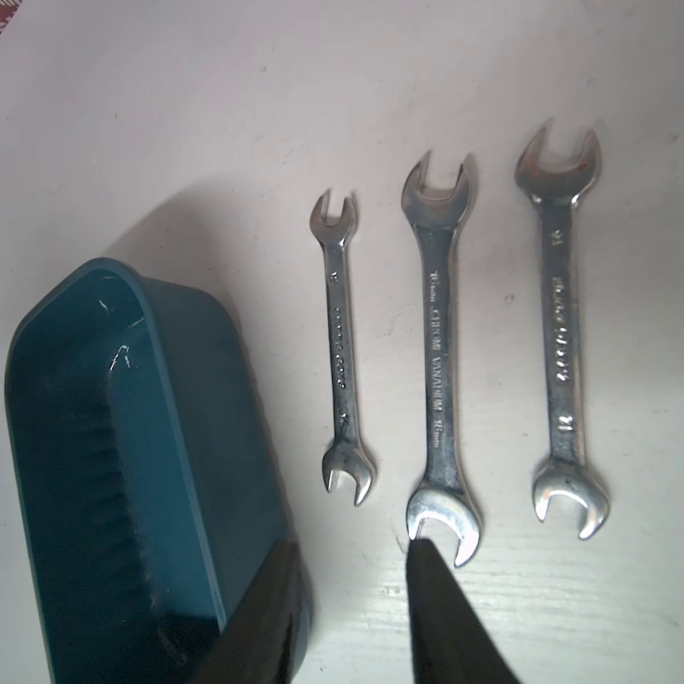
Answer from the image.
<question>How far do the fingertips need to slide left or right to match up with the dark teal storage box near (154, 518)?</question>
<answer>5.3 in to the left, approximately.</answer>
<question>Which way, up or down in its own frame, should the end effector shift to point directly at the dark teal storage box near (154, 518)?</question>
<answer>It's down.</answer>
